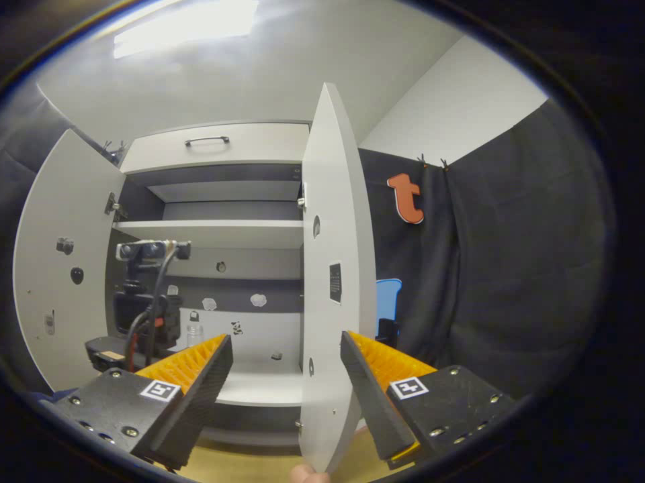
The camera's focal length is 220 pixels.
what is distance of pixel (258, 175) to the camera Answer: 49.3 cm
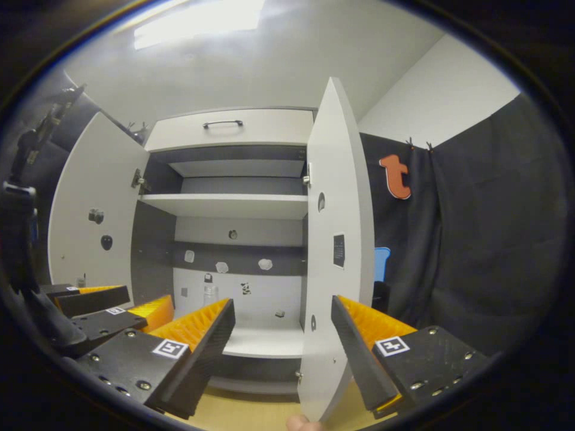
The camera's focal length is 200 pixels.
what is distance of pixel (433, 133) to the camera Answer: 81.7 cm
